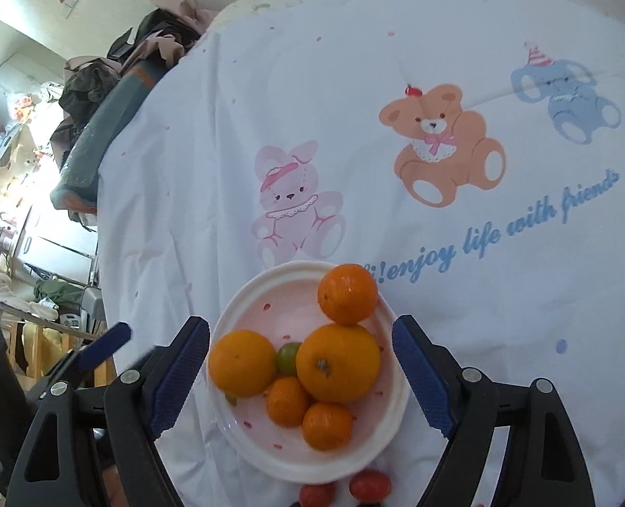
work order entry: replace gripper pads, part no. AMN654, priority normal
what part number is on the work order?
the part number is AMN654.

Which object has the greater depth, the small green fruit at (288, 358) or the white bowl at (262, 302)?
The white bowl.

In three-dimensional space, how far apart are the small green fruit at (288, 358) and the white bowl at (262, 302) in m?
0.071 m.

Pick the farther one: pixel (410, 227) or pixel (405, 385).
Pixel (410, 227).

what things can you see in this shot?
a plate of fruit, a printed tablecloth, gripper jaws, background clutter

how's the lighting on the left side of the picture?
very bright, partly washed out

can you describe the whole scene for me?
a gripper is reaching over a plate of mostly orange citrus fruit on a white cloth printed with cartoon animals. a few small red fruits sit just off the edge of the plate. off to the left there's a cluttered room in the background.

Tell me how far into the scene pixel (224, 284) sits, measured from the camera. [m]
0.305 m.

